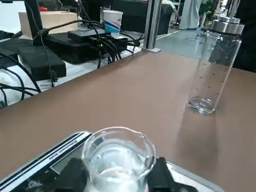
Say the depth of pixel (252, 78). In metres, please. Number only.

0.578

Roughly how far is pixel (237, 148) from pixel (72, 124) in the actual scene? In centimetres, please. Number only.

26.5

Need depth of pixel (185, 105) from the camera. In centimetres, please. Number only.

38.5

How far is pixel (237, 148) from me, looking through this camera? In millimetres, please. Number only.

280

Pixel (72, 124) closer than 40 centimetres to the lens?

yes

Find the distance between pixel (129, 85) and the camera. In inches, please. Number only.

17.6

